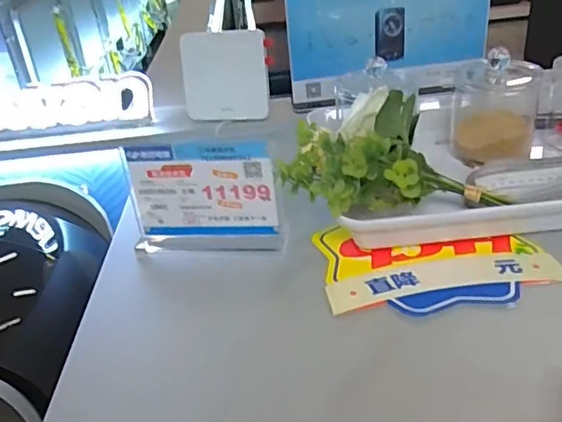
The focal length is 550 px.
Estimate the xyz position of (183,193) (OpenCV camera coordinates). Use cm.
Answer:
(-9.3, -1.6, 52.8)

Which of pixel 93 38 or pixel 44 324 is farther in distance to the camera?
pixel 93 38

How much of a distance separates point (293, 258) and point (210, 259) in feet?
0.273

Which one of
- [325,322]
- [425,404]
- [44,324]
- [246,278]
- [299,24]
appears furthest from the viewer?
[299,24]

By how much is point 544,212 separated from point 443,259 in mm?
105

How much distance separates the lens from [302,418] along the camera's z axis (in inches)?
13.87

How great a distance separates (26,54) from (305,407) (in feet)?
2.833

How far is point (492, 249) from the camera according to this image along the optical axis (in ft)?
1.670

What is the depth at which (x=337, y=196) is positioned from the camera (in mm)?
463

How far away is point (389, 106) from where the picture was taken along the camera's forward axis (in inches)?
19.86

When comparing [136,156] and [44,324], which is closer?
[136,156]

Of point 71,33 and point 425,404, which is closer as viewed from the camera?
point 425,404

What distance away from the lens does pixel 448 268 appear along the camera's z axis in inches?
19.31

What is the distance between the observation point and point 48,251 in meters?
0.757

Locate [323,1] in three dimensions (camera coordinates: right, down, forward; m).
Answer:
(0.061, -0.299, 0.786)

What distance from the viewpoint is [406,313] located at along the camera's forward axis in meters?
0.442

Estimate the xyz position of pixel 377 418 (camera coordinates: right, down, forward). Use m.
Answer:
(0.061, 0.132, 0.349)

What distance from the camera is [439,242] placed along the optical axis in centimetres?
51.7

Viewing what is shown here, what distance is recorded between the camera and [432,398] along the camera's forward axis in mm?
357

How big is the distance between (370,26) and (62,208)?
53.2cm

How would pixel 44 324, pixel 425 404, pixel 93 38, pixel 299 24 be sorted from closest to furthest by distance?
pixel 425 404 < pixel 44 324 < pixel 299 24 < pixel 93 38

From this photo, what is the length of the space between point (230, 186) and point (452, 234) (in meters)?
0.212

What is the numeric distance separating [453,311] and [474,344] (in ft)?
0.142
